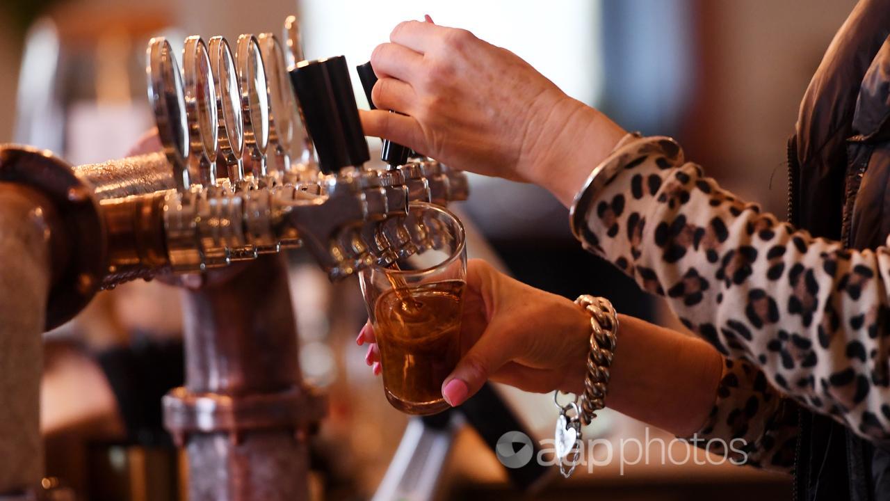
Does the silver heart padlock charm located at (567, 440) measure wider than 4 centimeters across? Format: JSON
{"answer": false}

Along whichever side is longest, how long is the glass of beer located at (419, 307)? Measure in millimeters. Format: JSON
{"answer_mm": 118}

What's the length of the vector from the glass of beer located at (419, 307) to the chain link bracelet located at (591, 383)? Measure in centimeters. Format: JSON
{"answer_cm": 14.7}

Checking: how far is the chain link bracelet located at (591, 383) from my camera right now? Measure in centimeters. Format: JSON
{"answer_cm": 94.6}

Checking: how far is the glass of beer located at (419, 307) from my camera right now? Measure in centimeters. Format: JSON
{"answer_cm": 85.7}

